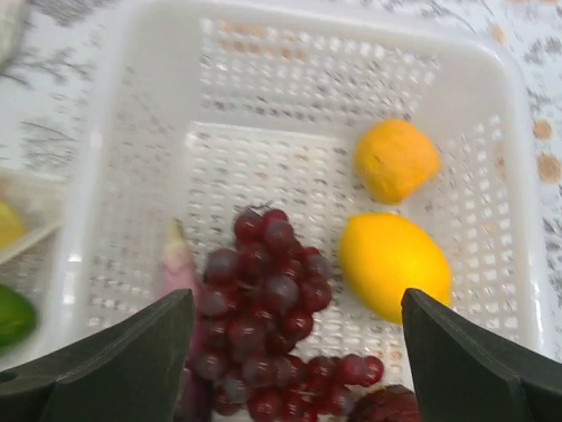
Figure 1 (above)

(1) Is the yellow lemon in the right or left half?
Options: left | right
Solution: right
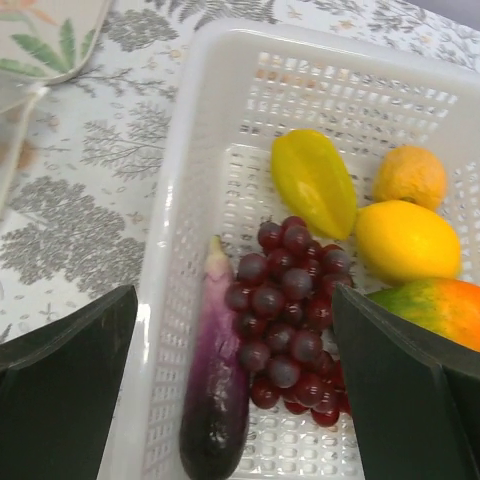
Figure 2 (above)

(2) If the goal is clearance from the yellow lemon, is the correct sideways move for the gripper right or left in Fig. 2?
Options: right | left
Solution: left
